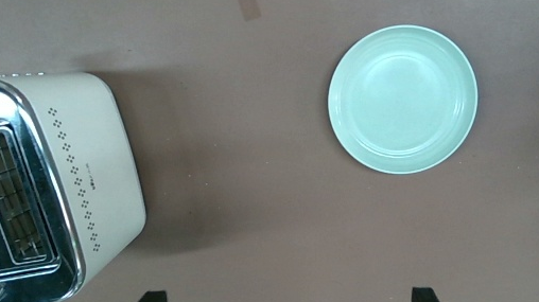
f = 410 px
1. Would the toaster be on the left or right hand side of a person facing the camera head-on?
right
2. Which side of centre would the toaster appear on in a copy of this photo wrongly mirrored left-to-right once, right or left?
right
